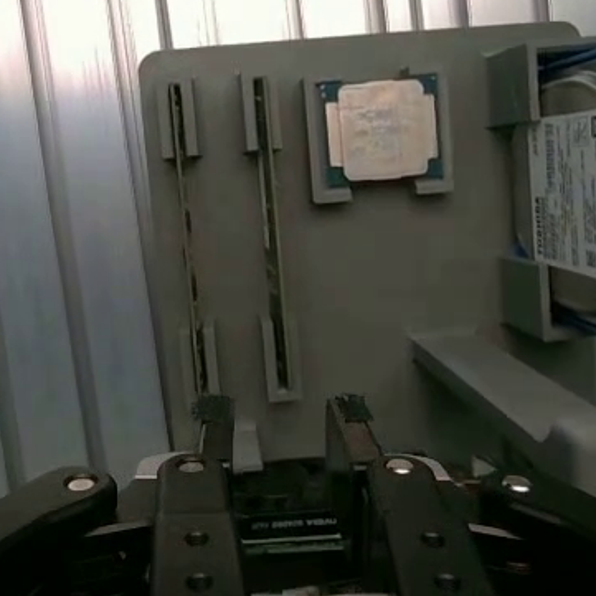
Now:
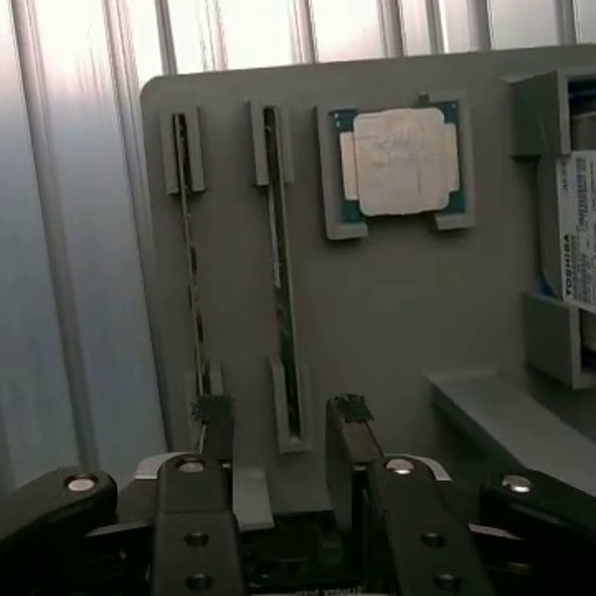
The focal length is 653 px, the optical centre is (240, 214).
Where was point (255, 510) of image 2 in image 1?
[245, 457]
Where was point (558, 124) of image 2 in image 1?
[528, 93]
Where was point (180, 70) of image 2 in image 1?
[176, 46]
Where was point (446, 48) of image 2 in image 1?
[426, 24]
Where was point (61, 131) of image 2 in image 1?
[65, 103]
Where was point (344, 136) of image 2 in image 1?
[329, 106]
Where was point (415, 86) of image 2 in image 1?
[396, 60]
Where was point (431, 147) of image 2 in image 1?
[411, 117]
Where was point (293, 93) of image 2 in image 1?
[281, 66]
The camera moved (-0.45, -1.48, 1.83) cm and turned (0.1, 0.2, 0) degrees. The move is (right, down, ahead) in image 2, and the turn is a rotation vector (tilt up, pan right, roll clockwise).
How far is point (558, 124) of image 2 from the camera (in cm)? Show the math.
In image 1: (528, 93)
Lens distortion: small
Corrected for the turn = (528, 93) rotated by (-0.1, -0.2, 0) degrees = (525, 94)
Shift in x = 525 − 558 = -33 px
Pixels from centre = 525 − 240 = 285 px
Depth = (focal length × move right − pixels from centre × move ahead) ÷ shift = (653 × (-0.45) − 285 × 1.83) ÷ (-33) = (-293.85 − 521.55) ÷ (-33) = -815.4 ÷ (-33) = 24.7 cm
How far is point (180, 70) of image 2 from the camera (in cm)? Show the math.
In image 1: (176, 46)
Lens distortion: small
Corrected for the turn = (176, 46) rotated by (-0.1, -0.2, 0) degrees = (174, 47)
Shift in y = 47 − 70 = -23 px
Pixels from centre = 47 − 214 = -167 px
Depth = (focal length × move down − pixels from centre × move ahead) ÷ shift = (653 × (-1.48) − (-167) × 1.83) ÷ (-23) = (-966.44 − (-305.61)) ÷ (-23) = -660.83 ÷ (-23) = 28.7 cm
